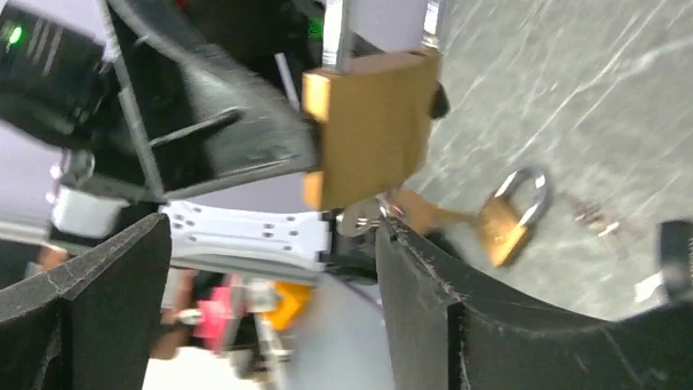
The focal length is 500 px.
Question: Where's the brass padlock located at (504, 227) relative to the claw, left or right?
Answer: right

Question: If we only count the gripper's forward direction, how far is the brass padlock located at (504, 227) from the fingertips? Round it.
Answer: about 8in

